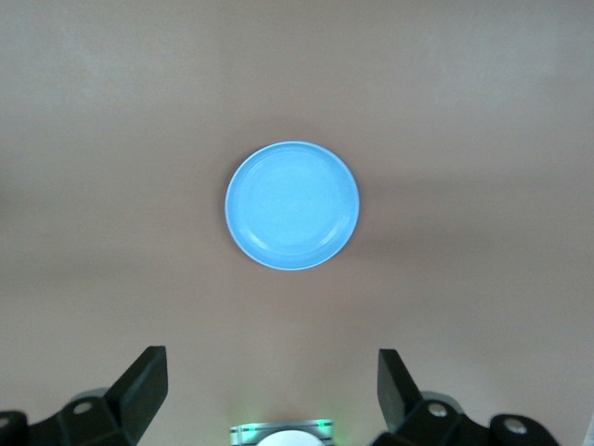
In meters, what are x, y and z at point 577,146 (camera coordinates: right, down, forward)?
(0.438, -0.123, 0.559)

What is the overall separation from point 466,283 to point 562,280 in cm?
17.8

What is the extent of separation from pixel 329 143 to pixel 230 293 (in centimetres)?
28.5

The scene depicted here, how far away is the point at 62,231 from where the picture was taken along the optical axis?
0.54m

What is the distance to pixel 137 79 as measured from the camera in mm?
483

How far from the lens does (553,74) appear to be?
52.5cm

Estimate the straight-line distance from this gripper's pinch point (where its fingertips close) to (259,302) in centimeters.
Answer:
44.1

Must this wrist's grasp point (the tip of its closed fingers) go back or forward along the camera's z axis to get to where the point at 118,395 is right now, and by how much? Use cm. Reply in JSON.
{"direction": "back", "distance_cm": 5.0}

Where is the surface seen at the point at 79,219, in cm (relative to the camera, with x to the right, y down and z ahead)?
(-32.8, -0.7, 53.2)

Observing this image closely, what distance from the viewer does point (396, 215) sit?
57.0 cm

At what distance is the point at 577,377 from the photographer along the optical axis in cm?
69.8

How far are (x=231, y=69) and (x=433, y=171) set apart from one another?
334 millimetres

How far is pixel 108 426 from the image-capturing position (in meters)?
0.10

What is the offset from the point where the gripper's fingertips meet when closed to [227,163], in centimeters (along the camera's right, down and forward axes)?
(-9.4, -14.8, 36.2)

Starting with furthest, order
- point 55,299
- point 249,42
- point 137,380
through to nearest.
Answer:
point 55,299 → point 249,42 → point 137,380

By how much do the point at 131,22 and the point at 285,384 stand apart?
614 mm

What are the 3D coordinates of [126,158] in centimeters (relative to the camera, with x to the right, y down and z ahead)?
(-24.7, -9.5, 51.2)

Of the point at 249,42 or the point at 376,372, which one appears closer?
the point at 249,42

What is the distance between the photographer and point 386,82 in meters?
0.51

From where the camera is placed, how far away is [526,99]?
1.748ft

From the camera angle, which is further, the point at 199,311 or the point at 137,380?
the point at 199,311

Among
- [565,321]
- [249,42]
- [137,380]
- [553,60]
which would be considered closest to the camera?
[137,380]

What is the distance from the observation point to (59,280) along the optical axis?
55.7 centimetres

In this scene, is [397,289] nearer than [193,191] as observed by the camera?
No

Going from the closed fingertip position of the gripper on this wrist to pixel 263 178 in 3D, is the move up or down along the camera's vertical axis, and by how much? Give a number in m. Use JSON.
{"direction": "up", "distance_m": 0.127}

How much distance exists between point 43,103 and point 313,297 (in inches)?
19.01

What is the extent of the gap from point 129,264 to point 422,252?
47.1 cm
